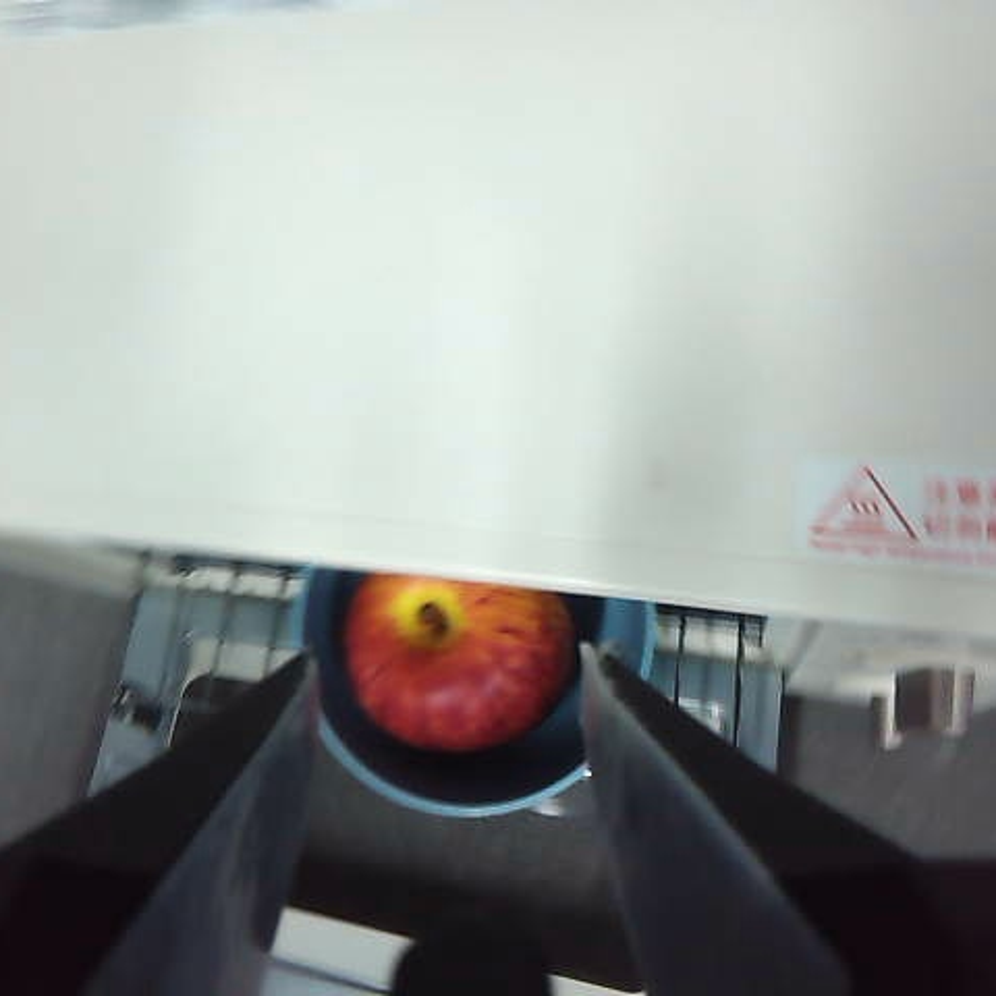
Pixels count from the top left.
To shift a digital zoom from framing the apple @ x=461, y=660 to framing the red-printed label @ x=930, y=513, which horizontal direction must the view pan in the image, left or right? right
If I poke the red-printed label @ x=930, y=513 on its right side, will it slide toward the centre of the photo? yes
